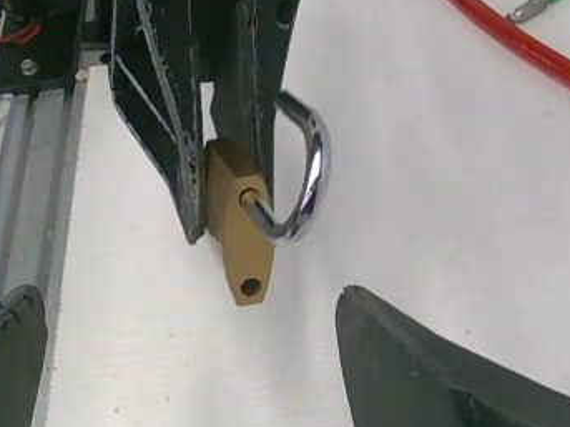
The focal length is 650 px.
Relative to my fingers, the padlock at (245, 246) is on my right.
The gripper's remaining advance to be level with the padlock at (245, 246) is 5 cm.
